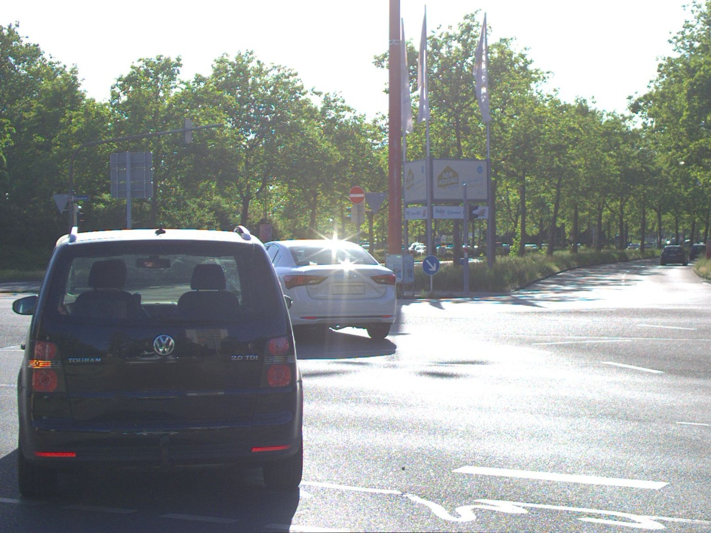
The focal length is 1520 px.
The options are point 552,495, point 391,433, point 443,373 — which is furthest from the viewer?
point 443,373

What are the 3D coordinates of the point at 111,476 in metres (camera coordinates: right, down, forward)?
(-1.32, 1.13, 8.25)

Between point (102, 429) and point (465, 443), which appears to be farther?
point (465, 443)

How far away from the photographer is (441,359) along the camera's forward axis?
1904 centimetres

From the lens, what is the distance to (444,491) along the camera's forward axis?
954 centimetres

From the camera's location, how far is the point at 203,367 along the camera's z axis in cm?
835

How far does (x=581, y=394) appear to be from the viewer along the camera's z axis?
14963 mm

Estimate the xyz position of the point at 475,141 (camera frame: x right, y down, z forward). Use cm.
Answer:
(495, -512, 6273)

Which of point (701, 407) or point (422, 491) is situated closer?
point (422, 491)

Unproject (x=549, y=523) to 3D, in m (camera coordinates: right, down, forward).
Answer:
(1.09, 1.43, 8.53)

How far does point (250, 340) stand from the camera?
8.36 m

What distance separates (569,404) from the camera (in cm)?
1381

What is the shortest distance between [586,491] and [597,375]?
7420 millimetres

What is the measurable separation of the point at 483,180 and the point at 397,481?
4680 centimetres

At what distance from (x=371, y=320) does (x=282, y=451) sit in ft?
40.6

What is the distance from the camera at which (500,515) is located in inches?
342

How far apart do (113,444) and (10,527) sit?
752mm

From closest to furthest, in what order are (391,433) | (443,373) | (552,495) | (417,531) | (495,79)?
(417,531)
(552,495)
(391,433)
(443,373)
(495,79)

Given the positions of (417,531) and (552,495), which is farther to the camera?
(552,495)

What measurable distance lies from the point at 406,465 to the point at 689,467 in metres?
1.94

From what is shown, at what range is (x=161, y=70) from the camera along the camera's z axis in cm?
7880

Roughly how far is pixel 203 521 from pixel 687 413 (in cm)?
601

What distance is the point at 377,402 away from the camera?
46.8ft
